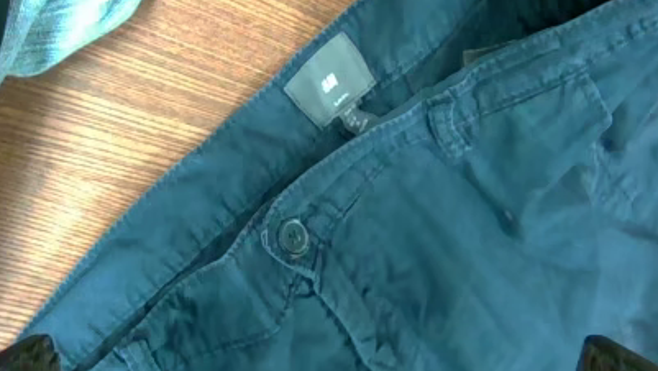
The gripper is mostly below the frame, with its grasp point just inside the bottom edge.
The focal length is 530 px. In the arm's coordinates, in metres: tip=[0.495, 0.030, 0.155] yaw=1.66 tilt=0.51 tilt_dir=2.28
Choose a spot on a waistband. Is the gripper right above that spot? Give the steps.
Waistband: at (169, 230)
Going straight down, the gripper lands at: (171, 191)
Gap right in the image ≈ -0.003 m
Gap up in the image ≈ -0.018 m
Image right, in the arm's axes = (cos(yaw), sin(yaw)) = (cos(1.66), sin(1.66)) = (-0.089, 0.996)
Image up, in the arm's axes = (-sin(yaw), cos(yaw)) = (-0.996, -0.089)
Move = gap right * image right + gap up * image up = -0.003 * (-0.089, 0.996) + (-0.018) * (-0.996, -0.089) = (0.018, -0.001) m
Goal = tip + move = (0.495, 0.030) + (0.018, -0.001) = (0.513, 0.029) m
Length of the move = sqrt(0.018^2 + (-0.001)^2) = 0.018 m
Lined up (within 0.02 m)? 0.018 < 0.02, so yes
